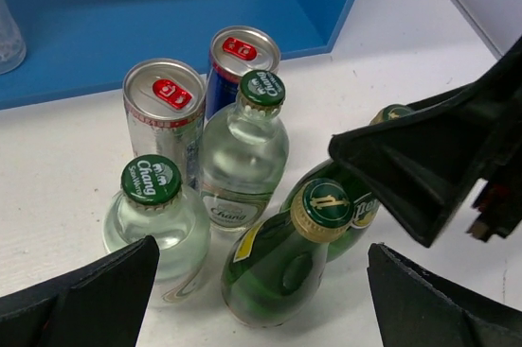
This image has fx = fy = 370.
What's the actual width across the cap at pixel [150, 177], in centimeters? Just the number.
Answer:
2.6
What's the distance to the cap at pixel [150, 177] from the camera position, in centimeters? Just the number.
Answer:
17.1
Nearer to camera: the can at pixel [165, 98], or the green Perrier bottle at pixel [314, 221]?
Answer:
green Perrier bottle
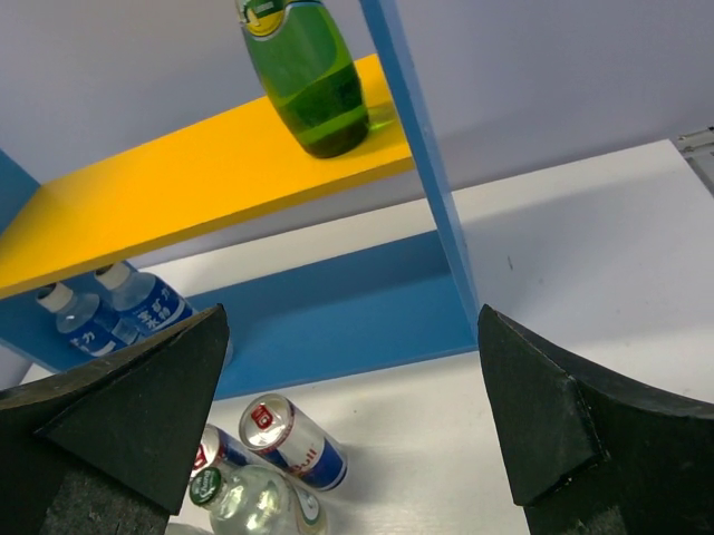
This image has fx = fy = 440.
What's the distance to the cap at pixel [52, 295] from the camera position, in centimeters? Just the number.
Answer:
48.8
Nearer to camera: the green bottle, or the can at pixel [276, 429]?
Answer:
green bottle
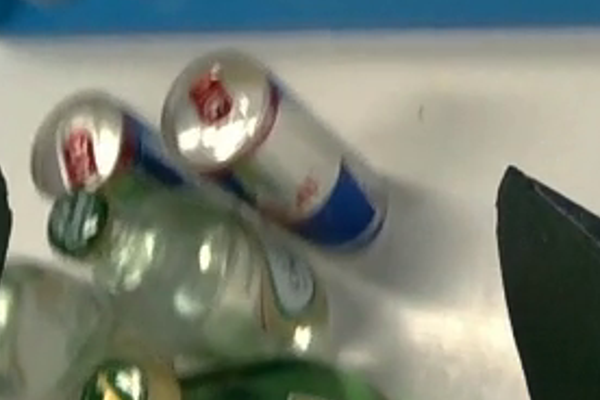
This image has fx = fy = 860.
What's the distance to the can at pixel [233, 122] from the camera position, in centimeters? Just the number.
Answer:
34.0
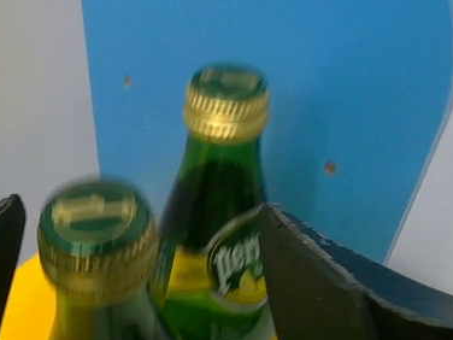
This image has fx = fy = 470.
What's the distance to the cap at pixel [225, 107] from the camera position, in centimeters? Just the number.
Answer:
14.6
